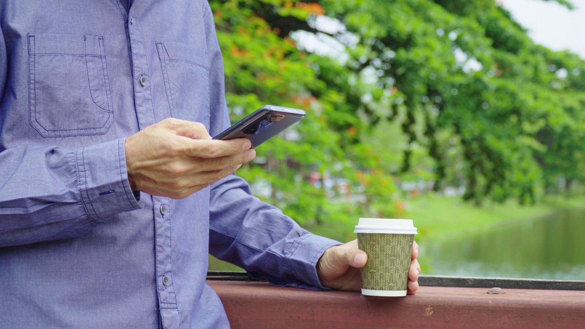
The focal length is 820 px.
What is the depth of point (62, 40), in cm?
107.1
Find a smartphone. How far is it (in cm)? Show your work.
Pixel: (263, 124)
Edges: (213, 138), (303, 111)
Span in the image = √((303 - 213)² + (138 - 111)²) = 94 px
Physical span ≈ 11.2 cm
Distance = focal length · physical span / span in the image = 820 · 11.2 / 94 = 97.7 cm
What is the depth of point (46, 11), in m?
1.06
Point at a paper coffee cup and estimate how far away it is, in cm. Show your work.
Pixel: (385, 255)
Edges: (385, 295), (386, 219)
Span in the image = √((386 - 385)² + (295 - 219)²) = 76 px
Physical span ≈ 10.6 cm
Distance = focal length · physical span / span in the image = 820 · 10.6 / 76 = 114.4 cm
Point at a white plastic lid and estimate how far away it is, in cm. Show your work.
Pixel: (385, 226)
Edges: (356, 225), (416, 228)
Span in the image = √((416 - 356)² + (228 - 225)²) = 60 px
Physical span ≈ 8.2 cm
Distance = focal length · physical span / span in the image = 820 · 8.2 / 60 = 112.1 cm
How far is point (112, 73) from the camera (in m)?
1.11
